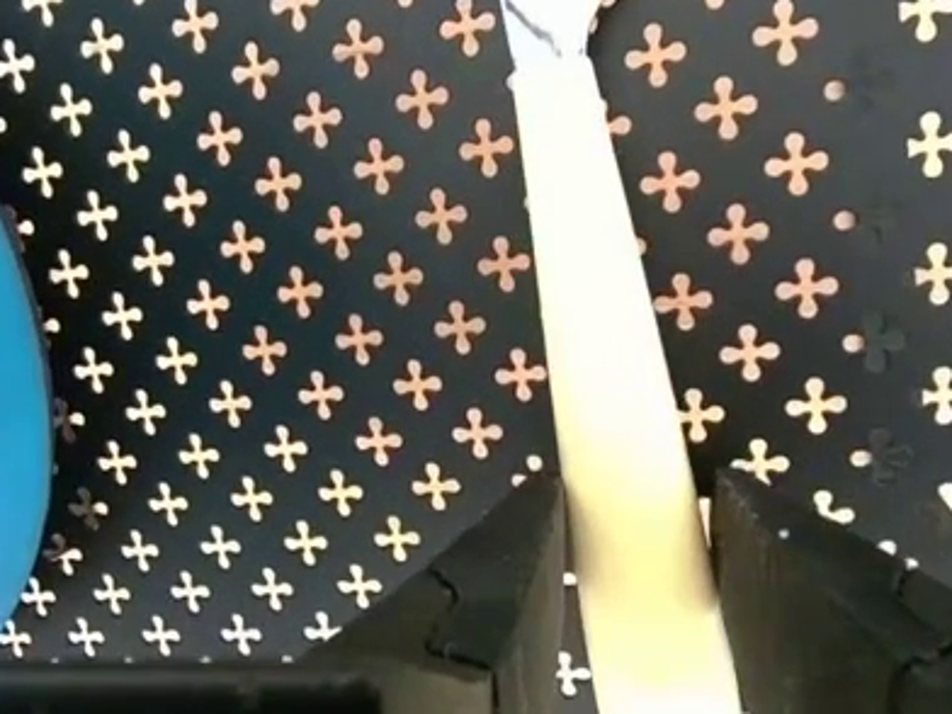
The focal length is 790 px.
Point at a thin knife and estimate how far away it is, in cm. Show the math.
Position in the image: (591, 290)
Edge pixels: (549, 373), (664, 354)
Span in the image = √((664 - 549)² + (373 - 354)²) = 117 px
Actual span ≈ 1.6 cm
Distance = focal length × actual span / span in the image = 790 × 1.6 / 117 = 10.8 cm
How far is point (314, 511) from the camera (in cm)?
12.7
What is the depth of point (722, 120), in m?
0.10
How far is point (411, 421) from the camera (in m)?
0.12
